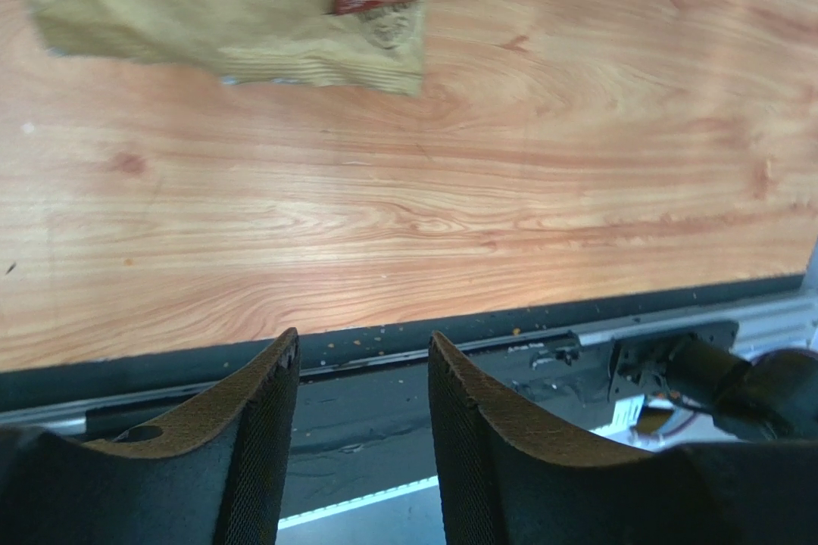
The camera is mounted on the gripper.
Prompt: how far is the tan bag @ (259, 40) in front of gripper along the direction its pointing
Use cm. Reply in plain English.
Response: The tan bag: 15.3 centimetres.

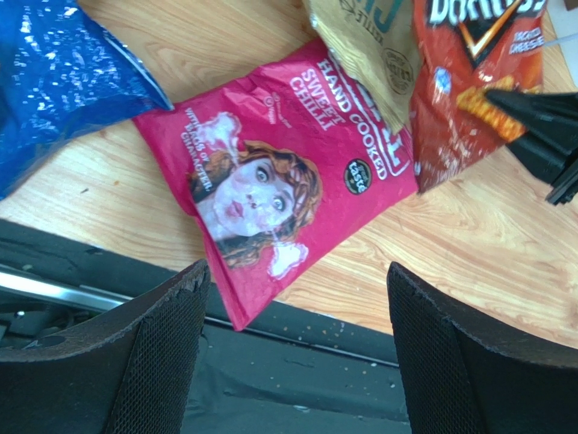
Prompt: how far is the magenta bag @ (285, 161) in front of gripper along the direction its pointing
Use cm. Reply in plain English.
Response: The magenta bag @ (285, 161): 16.7 centimetres.

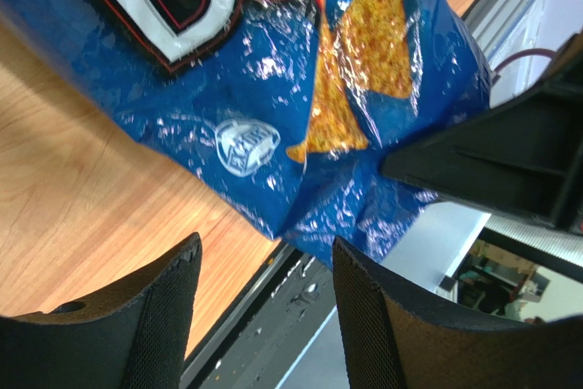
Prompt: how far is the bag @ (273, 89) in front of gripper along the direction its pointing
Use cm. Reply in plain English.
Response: The bag: 4.1 centimetres.

